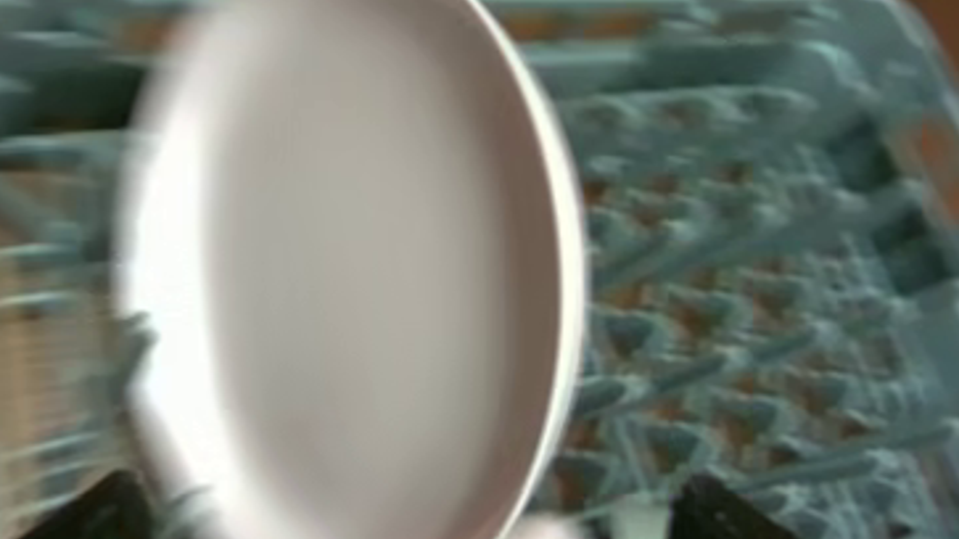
(1) Project the fingertip-to-square grey plastic lattice rack @ (812, 210) vector onto the approach axis: how long is it (cm)? Round it.
Solution: 35 centimeters.
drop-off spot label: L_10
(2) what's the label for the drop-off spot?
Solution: L_10
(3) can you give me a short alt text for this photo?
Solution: A blurry close-up of a pale pinkish plate tilted over a grey-green plastic lattice rack.
(4) Operator question: is the round pale pink plate @ (350, 265) to the gripper's left in this view? True or false?
Solution: True.
(5) So is the square grey plastic lattice rack @ (812, 210) left of the fingers, or right of them?
Solution: Right.
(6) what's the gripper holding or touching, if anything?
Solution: looks like a pale pink plate
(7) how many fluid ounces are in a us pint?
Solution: There are 16 us fluid ounces in a us pint.
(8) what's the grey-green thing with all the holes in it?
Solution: a plastic lattice rack
